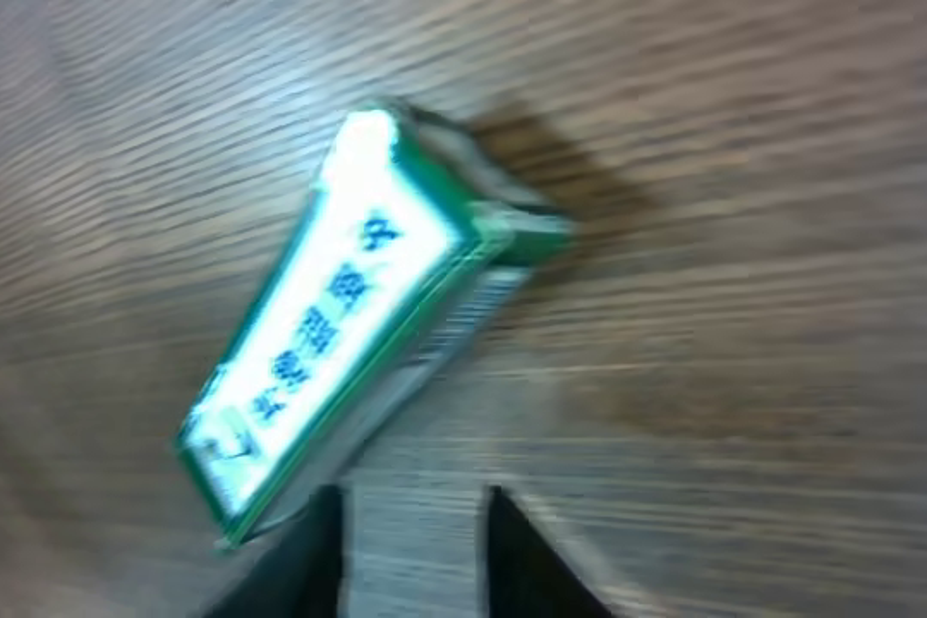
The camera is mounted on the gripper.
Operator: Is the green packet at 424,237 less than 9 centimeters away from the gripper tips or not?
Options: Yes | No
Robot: Yes
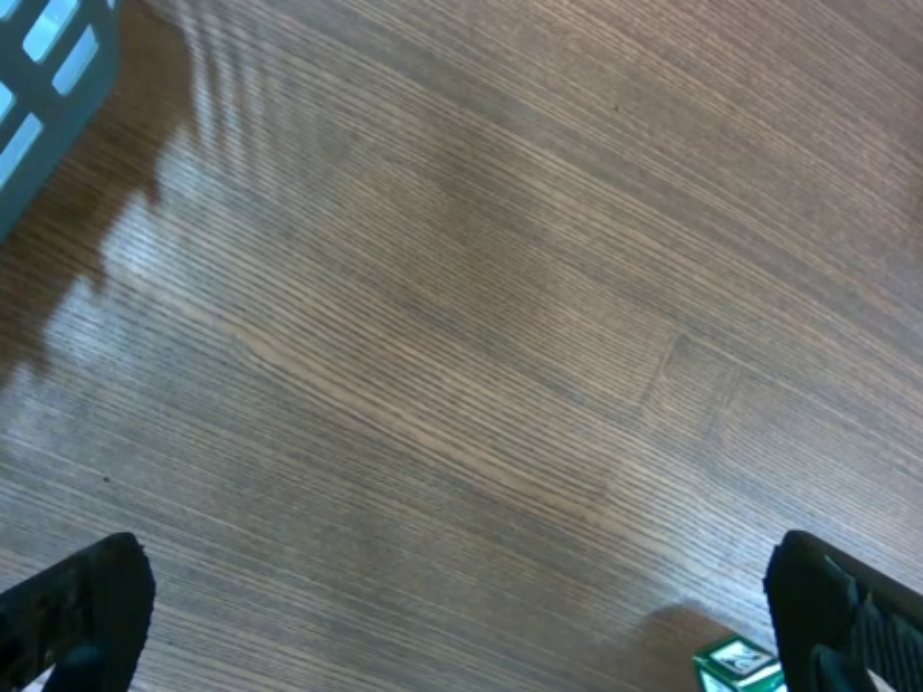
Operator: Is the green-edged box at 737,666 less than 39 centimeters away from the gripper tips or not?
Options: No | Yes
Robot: Yes
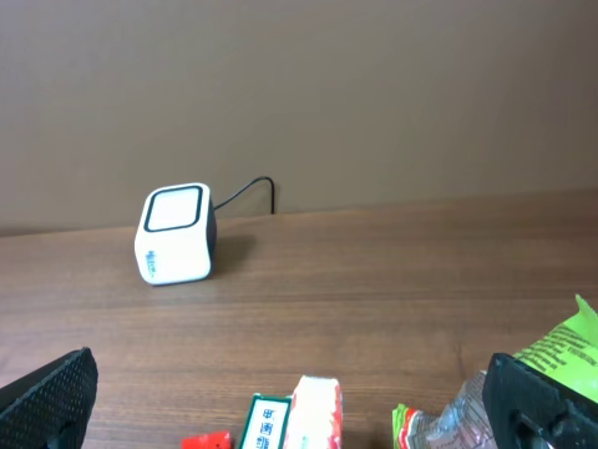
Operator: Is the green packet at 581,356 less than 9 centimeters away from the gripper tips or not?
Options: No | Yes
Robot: No
